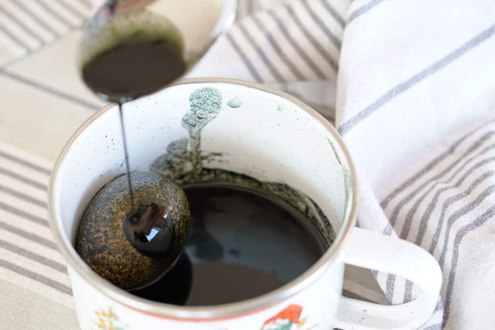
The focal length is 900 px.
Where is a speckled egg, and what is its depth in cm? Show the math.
Pixel: (134, 229)
Endpoints: (98, 273), (172, 182)
Span in the image = sqrt((172 - 98)**2 + (273 - 182)**2) = 117 px
Actual span ~ 3.8 cm
Distance from the camera = focal length * actual span / span in the image = 900 * 3.8 / 117 = 29.2 cm
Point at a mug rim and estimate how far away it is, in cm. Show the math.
Pixel: (223, 308)
Endpoints: (65, 255), (356, 208)
Span in the image = sqrt((356 - 65)**2 + (255 - 208)**2) = 295 px
Actual span ~ 8.1 cm
Distance from the camera = focal length * actual span / span in the image = 900 * 8.1 / 295 = 24.7 cm
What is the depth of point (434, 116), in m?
0.366
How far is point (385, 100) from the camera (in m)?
0.351
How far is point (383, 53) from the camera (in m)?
0.354
